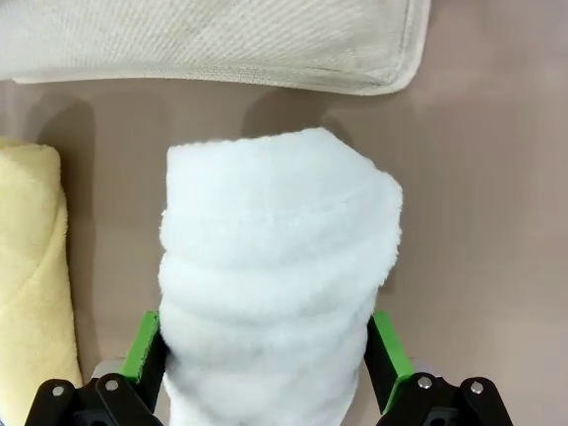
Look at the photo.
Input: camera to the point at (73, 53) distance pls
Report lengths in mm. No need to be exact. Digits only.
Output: 102
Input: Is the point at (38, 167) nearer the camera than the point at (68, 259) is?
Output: Yes.
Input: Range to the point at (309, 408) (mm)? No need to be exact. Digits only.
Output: 111
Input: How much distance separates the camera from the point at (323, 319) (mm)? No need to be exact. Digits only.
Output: 101
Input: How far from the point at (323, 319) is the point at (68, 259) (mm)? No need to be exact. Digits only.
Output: 200
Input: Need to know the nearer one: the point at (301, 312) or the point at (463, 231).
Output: point at (301, 312)
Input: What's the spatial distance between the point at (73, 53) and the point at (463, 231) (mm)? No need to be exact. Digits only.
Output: 176
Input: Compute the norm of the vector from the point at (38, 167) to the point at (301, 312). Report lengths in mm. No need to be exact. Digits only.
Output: 168
